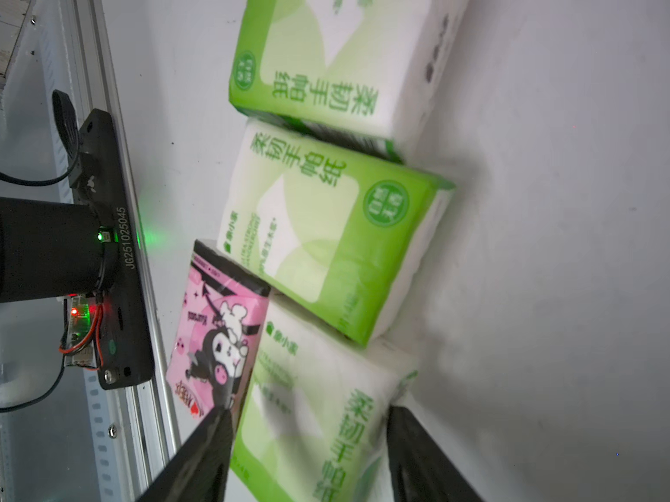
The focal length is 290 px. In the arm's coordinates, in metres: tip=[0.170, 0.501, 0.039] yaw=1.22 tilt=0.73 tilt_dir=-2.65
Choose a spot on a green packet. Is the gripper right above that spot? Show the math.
Green packet: at (304, 381)
Going straight down, the gripper lands at: (307, 419)
Offset right in the image ≈ -0.001 m
Offset up in the image ≈ 0.012 m
Image right, in the arm's axes = (cos(yaw), sin(yaw)) = (cos(1.22), sin(1.22)) = (0.344, 0.939)
Image up, in the arm's axes = (-sin(yaw), cos(yaw)) = (-0.939, 0.344)
Move = offset right * image right + offset up * image up = -0.001 * (0.344, 0.939) + 0.012 * (-0.939, 0.344) = (-0.012, 0.003) m
Target = tip + move = (0.170, 0.501) + (-0.012, 0.003) = (0.158, 0.504) m
Distance to move = sqrt((-0.012)^2 + 0.003^2) = 0.012 m
Lined up (within 0.02 m)? 0.012 < 0.02, so yes
